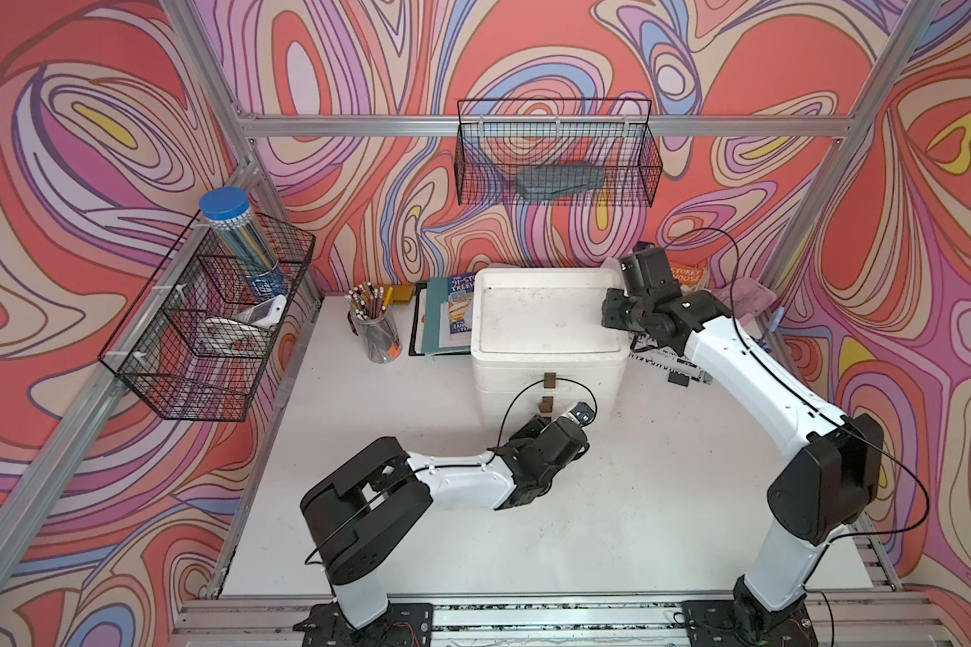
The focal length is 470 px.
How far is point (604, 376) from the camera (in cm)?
81.9
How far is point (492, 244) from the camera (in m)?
1.157
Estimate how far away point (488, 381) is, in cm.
83.2
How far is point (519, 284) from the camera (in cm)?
90.1
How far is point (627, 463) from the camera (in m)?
0.931
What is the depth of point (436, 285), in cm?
121.1
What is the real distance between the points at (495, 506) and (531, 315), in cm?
36.2
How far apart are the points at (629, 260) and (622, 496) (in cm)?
47.7
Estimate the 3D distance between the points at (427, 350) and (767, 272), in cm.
88.6
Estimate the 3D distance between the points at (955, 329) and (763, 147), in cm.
48.7
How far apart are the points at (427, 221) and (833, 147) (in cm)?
87.8
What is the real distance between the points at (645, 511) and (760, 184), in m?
0.743
